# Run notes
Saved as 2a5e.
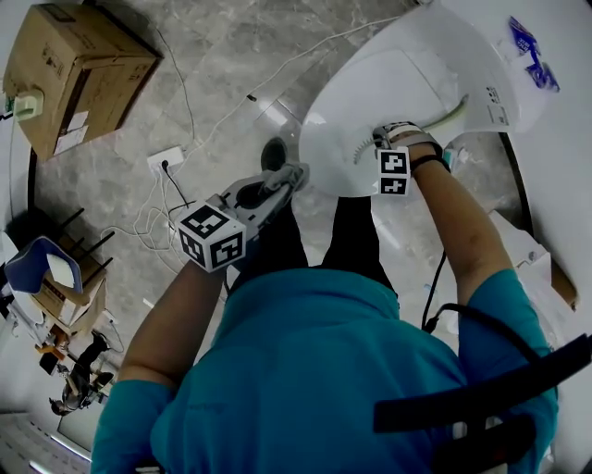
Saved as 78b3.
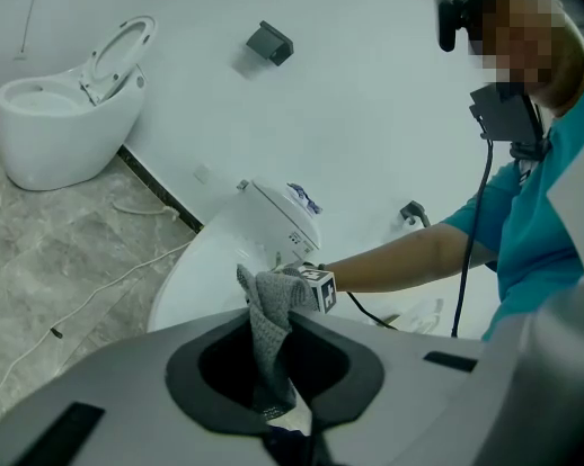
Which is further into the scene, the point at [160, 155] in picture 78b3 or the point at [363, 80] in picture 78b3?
the point at [160, 155] in picture 78b3
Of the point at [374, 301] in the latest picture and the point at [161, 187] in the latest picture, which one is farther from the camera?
the point at [374, 301] in the latest picture
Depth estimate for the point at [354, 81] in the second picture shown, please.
approx. 61.1 centimetres
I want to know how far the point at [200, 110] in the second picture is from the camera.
approx. 66.3 centimetres
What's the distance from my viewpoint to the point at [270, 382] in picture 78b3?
approx. 8.5 centimetres
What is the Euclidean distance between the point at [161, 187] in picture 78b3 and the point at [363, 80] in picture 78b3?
approx. 124.7 centimetres
